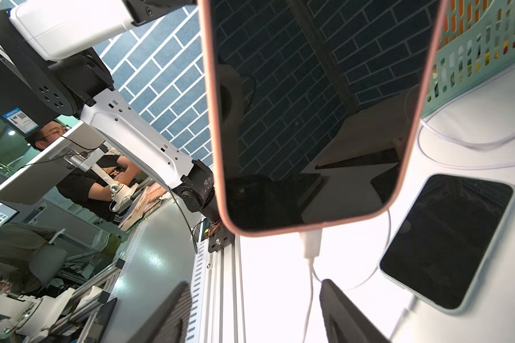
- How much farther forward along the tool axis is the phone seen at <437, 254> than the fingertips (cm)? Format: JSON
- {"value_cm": 8.6}
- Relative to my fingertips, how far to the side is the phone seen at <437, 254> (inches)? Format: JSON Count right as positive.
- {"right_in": 7.8}
